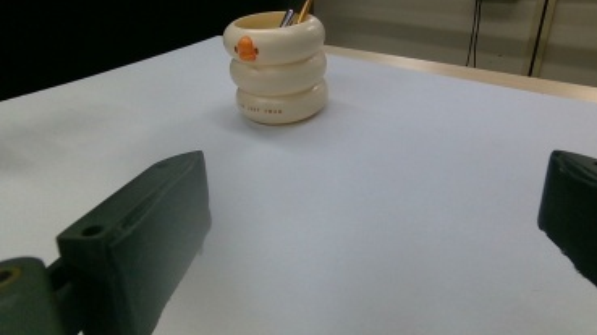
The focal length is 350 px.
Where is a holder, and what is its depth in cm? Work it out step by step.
Position in the image: (277, 67)
Edges: (230, 71), (325, 64)
Apparent span = sqrt((325 - 230)^2 + (71 - 64)^2) = 95 px
Physical span: about 9.6 cm
Depth = focal length * physical span / apparent span = 350 * 9.6 / 95 = 35.4 cm
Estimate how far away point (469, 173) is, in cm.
28.3
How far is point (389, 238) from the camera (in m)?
0.230
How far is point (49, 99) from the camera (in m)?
0.473
